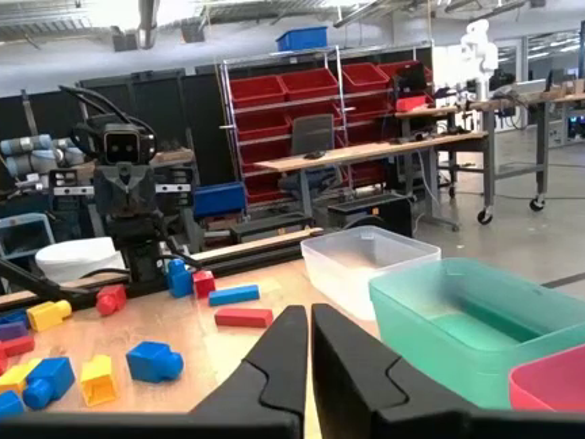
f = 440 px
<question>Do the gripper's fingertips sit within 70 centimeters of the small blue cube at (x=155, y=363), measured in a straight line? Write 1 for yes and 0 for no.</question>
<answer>1</answer>
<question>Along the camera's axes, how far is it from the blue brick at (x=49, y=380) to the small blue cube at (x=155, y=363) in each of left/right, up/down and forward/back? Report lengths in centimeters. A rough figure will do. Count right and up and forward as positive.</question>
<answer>(11, 2, 0)</answer>
